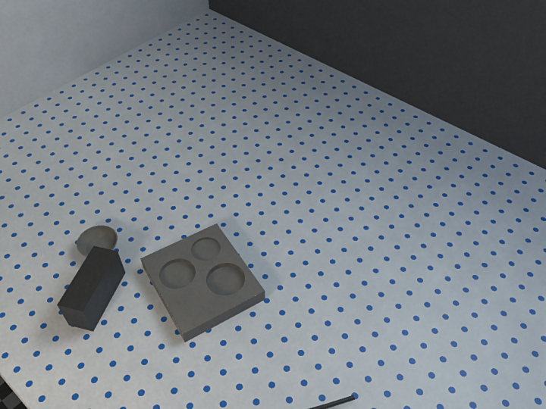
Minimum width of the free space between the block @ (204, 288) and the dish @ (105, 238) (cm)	5
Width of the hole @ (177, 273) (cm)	5
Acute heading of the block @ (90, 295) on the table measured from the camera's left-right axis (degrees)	75
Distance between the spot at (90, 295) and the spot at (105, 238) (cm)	14
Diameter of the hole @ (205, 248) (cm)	4
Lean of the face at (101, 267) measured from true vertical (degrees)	90
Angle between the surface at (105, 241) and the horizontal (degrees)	2
